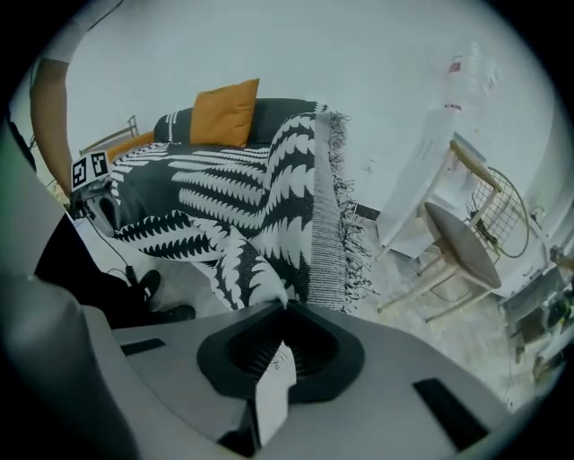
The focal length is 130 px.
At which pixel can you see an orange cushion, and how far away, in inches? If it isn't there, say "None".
[222, 111], 26.6 in
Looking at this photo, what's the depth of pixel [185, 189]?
16.7 in
